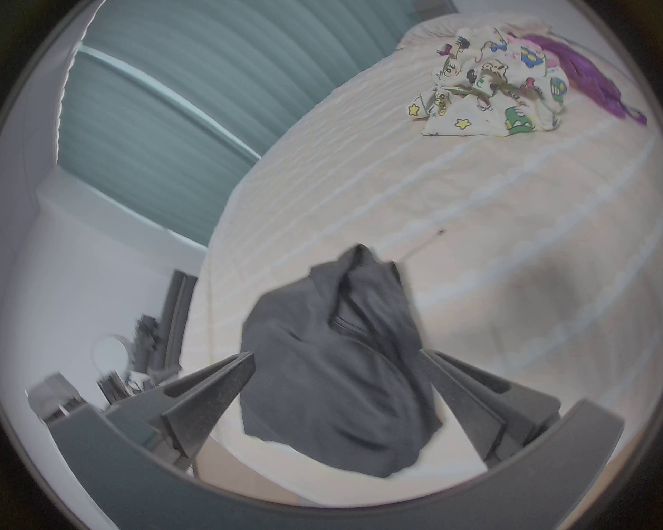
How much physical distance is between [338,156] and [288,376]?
16.91 inches

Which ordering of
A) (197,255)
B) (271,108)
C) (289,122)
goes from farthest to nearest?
(197,255), (289,122), (271,108)

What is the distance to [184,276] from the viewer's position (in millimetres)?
1859

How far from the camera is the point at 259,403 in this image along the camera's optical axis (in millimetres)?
206

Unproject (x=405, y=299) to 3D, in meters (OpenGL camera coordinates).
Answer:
(0.068, -0.032, -0.157)

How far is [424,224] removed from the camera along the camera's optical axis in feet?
0.603

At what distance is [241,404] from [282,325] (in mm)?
167

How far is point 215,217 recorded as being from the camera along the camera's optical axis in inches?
72.42

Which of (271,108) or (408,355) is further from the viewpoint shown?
(271,108)

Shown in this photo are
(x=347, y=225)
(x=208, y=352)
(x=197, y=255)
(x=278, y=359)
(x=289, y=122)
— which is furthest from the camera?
(x=197, y=255)

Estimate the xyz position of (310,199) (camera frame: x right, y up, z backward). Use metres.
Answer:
(-0.043, 0.139, -0.366)

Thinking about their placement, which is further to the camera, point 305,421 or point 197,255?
point 197,255

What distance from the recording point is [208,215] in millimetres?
1787

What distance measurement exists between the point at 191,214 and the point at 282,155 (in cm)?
175.1

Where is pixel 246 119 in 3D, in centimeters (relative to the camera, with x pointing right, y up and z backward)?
(-66.1, 112.8, -106.7)

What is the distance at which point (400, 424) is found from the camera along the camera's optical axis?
0.112 m

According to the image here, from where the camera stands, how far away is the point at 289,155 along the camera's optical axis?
0.626 m

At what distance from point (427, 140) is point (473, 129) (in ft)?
0.237

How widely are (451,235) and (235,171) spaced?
5.992 feet

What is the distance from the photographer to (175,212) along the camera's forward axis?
5.369 ft

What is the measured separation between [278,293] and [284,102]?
147.9cm

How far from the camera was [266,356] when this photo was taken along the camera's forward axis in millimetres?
234

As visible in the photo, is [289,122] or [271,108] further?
[289,122]
